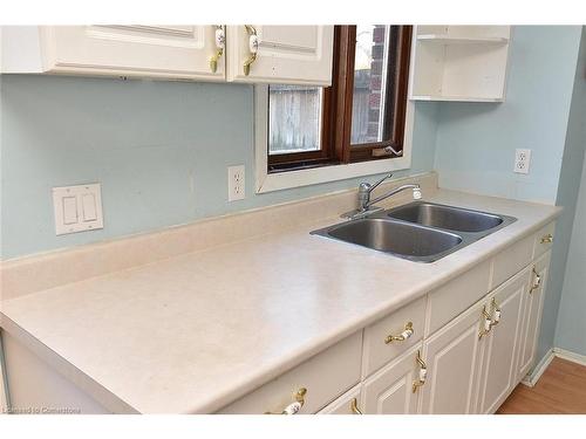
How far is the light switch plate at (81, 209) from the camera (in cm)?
119.2
